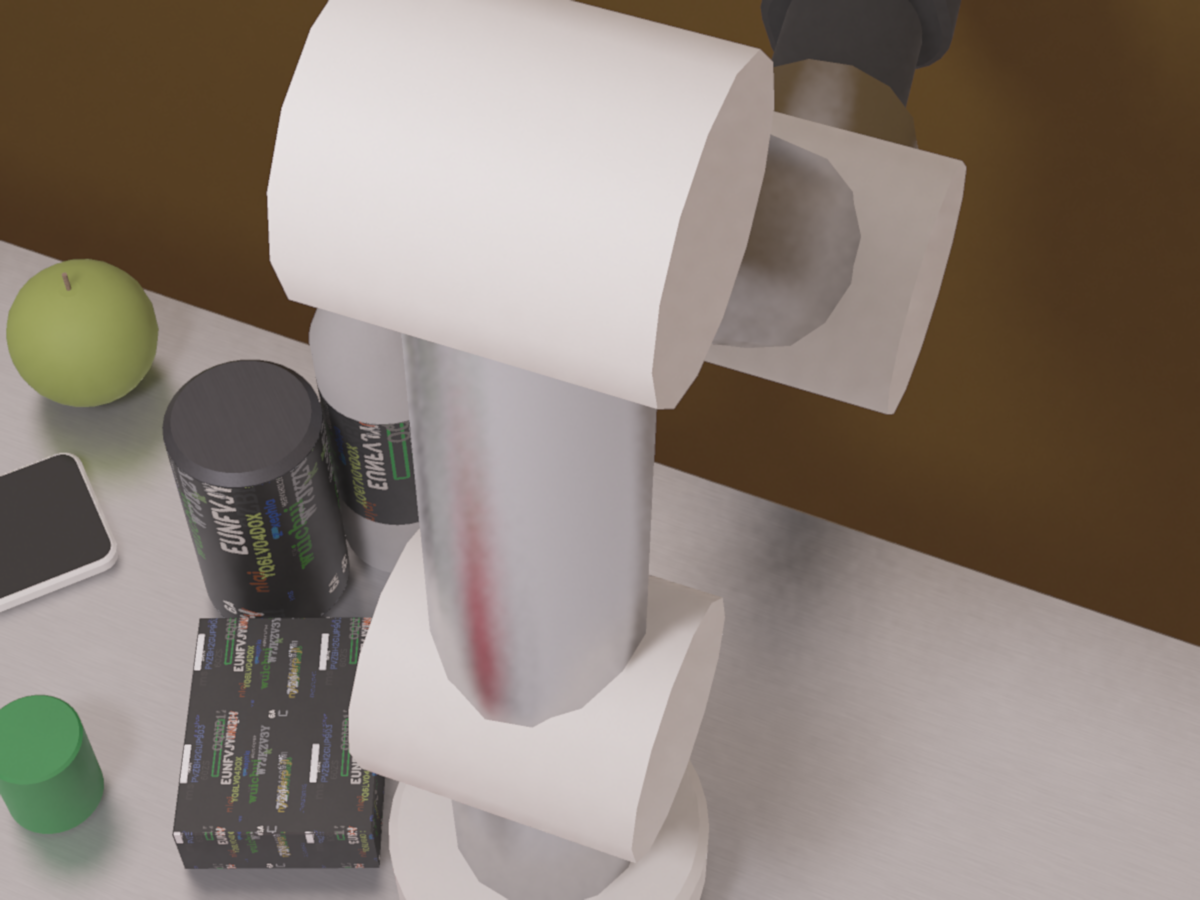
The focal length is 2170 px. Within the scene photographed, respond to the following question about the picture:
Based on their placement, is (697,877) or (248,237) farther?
(248,237)

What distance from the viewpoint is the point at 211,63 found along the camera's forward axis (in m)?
1.465

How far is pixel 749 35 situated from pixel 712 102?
0.723 meters

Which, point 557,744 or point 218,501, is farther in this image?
point 218,501

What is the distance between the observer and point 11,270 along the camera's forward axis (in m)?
1.103

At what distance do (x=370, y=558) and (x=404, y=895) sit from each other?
0.591 ft

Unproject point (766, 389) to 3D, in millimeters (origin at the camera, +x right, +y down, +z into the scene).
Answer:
(115, -42, 1496)

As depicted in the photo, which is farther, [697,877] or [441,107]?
[697,877]

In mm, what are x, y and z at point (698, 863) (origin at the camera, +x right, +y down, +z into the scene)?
(40, 166, 872)

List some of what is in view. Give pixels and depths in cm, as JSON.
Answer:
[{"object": "cylinder", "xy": [47, 765], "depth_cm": 88.3}]

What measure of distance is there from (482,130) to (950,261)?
2.679ft

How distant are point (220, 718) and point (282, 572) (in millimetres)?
68

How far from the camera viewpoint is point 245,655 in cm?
93.0

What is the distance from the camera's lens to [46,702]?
2.955 ft

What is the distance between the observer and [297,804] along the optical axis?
88.9cm

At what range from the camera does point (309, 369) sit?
3.490ft

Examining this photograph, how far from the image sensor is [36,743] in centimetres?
88.9

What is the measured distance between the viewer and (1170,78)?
3.760 ft
